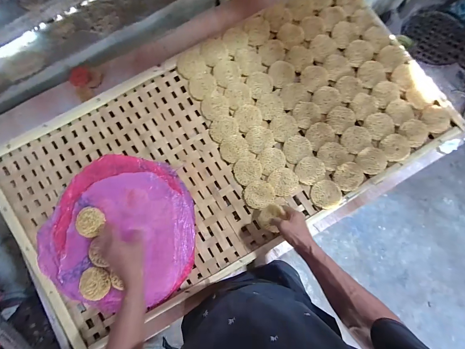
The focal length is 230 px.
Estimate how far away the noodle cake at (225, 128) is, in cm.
66.8
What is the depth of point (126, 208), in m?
0.600
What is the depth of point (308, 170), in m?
0.638
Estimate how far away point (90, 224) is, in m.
0.606
